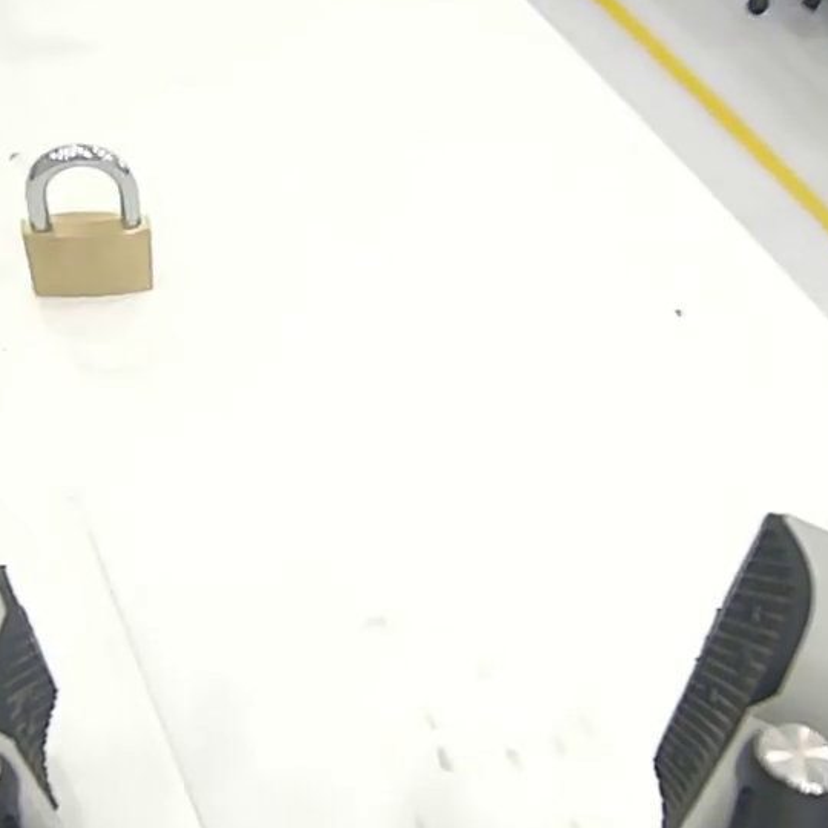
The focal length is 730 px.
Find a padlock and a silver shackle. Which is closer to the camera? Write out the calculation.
Padlock: at (82, 253), depth ≈ 26.6 cm
Silver shackle: at (62, 157), depth ≈ 23.9 cm
Depths: 23.9 < 26.6
Answer: silver shackle
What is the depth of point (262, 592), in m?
0.251
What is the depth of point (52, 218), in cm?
26.0
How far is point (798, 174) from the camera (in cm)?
191.0
